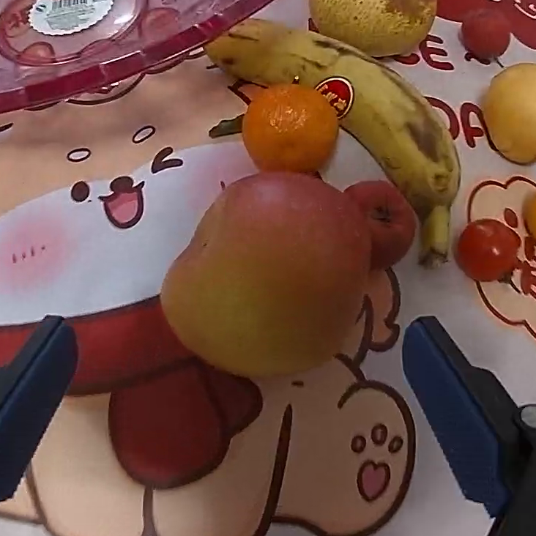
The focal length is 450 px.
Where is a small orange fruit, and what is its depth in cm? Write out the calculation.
Location: (288, 126)
Endpoints: (242, 128), (338, 128)
Apparent span = 338 - 242 = 96 px
Physical span ≈ 3.9 cm
Depth = focal length × physical span / apparent span = 450 × 3.9 / 96 = 18.3 cm
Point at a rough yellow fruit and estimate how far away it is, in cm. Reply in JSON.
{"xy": [374, 0], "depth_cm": 19.7}
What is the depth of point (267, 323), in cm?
11.5
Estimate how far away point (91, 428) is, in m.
0.146
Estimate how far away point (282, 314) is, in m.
0.115
